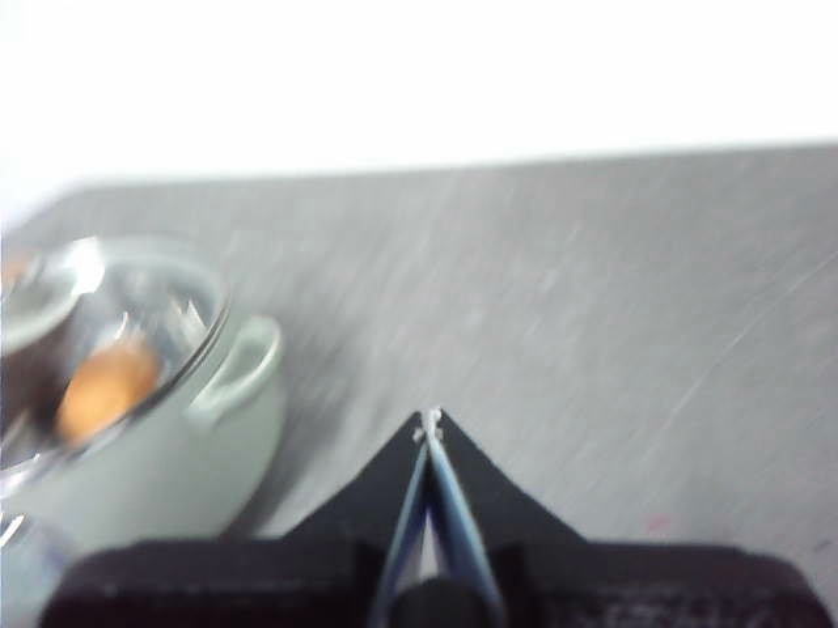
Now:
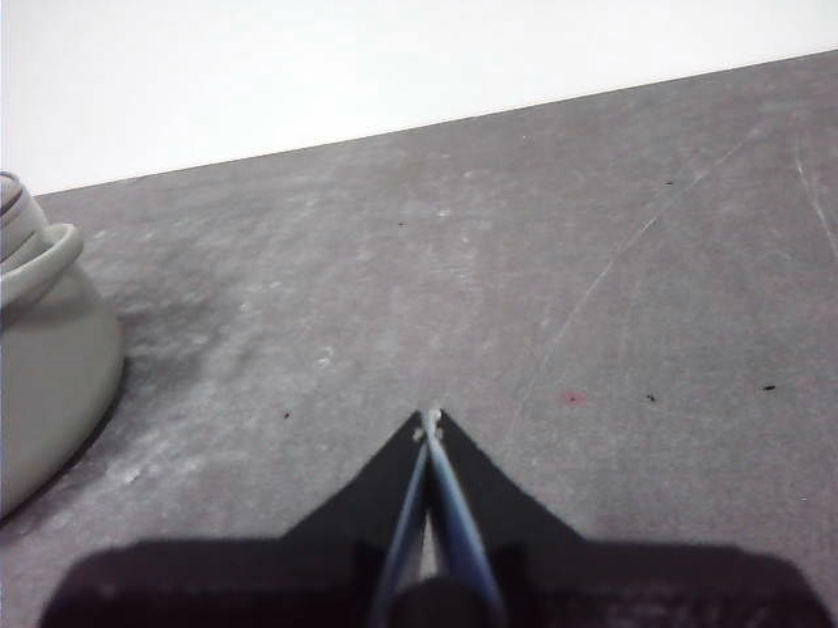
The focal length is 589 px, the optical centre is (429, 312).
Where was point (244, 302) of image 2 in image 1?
[371, 357]
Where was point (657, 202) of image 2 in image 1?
[755, 310]
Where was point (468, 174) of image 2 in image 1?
[572, 235]
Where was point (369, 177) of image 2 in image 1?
[478, 219]
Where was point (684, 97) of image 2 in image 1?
[794, 170]
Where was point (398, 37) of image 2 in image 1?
[516, 75]
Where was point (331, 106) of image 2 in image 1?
[443, 131]
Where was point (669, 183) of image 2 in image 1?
[768, 289]
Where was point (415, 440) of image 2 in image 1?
on the gripper
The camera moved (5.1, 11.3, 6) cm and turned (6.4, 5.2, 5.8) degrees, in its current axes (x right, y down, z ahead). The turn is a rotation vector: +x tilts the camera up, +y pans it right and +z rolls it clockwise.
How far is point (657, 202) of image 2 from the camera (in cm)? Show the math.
Match in image 1: (755, 310)
Lens distortion: small
Corrected for the turn = (755, 310) rotated by (-6.4, -5.2, -5.8) degrees = (691, 346)
Disparity in y = 346 - 202 = 144 px
Pixels from centre = 346 - 312 = 34 px
Depth = (focal length × move down - pixels from centre × move ahead) / disparity = (589 × 11.3 - 34 × 6) / 144 = (6655.7 - 204) / 144 = 6451.7 / 144 = 44.8 cm
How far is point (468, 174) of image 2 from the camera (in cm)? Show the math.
Match in image 1: (572, 235)
Lens distortion: small
Corrected for the turn = (572, 235) rotated by (-6.4, -5.2, -5.8) degrees = (510, 291)
Disparity in y = 291 - 174 = 117 px
Pixels from centre = 291 - 312 = -21 px
Depth = (focal length × move down - pixels from centre × move ahead) / disparity = (589 × 11.3 - (-21) × 6) / 117 = (6655.7 - (-126)) / 117 = 6781.7 / 117 = 58.0 cm
